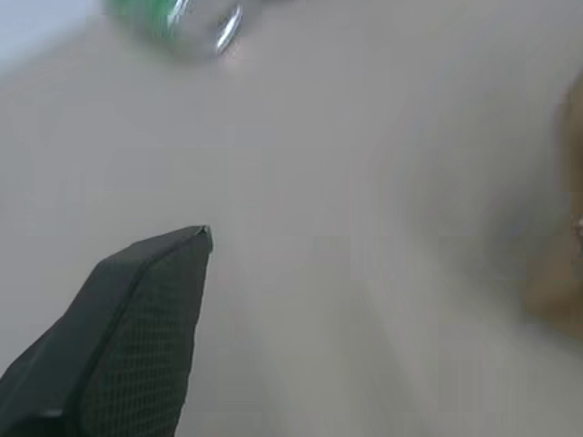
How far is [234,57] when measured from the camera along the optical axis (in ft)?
1.293

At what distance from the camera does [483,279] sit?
0.210 m

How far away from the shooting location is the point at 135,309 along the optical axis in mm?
71

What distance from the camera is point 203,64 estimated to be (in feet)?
1.325

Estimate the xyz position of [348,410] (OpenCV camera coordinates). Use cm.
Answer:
(2.1, 7.0, 19.7)

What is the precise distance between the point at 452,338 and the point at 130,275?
0.154 metres

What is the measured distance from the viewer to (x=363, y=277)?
0.759ft

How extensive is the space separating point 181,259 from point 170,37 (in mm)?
376

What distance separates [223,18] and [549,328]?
0.330 metres

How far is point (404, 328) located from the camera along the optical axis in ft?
0.689

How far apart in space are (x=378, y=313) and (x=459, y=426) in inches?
2.15

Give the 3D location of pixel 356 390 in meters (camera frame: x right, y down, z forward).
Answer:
(0.024, 0.064, 0.201)

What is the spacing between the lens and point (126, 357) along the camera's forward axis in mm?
67

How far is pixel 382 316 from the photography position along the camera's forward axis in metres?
0.216

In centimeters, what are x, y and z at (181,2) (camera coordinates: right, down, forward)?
(-7.9, -15.6, 40.1)

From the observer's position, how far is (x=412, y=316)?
0.212m

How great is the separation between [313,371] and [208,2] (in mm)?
301
